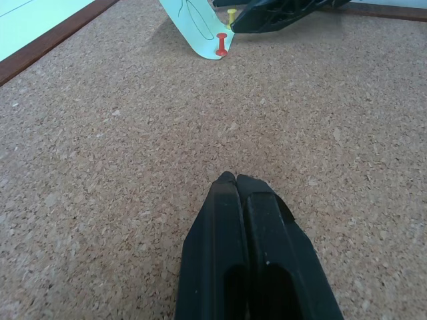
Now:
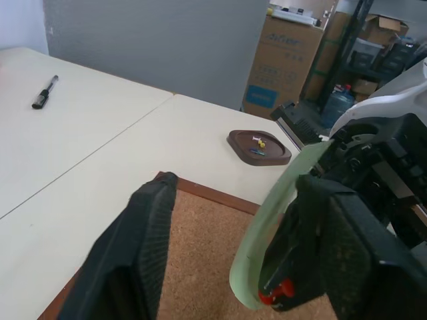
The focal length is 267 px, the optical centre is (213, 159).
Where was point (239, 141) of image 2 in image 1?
out of view
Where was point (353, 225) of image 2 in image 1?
on the gripper
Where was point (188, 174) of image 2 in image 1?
out of view
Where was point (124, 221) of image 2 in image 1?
on the gripper
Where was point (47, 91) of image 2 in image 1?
out of view
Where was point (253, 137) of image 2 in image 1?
out of view
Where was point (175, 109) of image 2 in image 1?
out of view
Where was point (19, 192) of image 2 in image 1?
out of view
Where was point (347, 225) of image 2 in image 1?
on the gripper
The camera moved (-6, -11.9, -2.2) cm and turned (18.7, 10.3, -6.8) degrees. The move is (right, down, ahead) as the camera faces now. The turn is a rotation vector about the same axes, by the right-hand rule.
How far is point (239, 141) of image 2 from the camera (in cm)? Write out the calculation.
In image 1: out of view, so can't triangulate
Estimated depth: about 42.1 cm
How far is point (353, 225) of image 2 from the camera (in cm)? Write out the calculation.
In image 1: it moves with the camera, so can't triangulate
Estimated depth: about 6.7 cm
